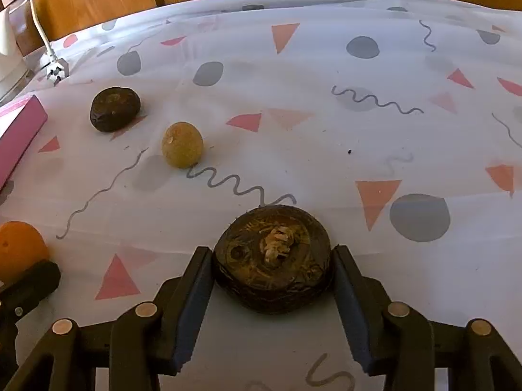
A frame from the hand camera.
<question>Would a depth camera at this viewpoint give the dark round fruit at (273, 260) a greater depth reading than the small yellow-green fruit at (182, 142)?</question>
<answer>no</answer>
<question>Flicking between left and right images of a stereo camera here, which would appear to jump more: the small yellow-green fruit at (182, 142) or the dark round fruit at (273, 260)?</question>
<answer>the dark round fruit</answer>
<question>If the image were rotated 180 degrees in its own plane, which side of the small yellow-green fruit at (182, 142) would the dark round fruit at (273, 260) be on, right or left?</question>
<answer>left</answer>
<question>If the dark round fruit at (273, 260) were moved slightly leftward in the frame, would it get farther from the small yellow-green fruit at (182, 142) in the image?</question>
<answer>no</answer>
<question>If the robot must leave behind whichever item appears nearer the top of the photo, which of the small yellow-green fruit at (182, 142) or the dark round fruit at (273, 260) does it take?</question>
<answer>the dark round fruit</answer>
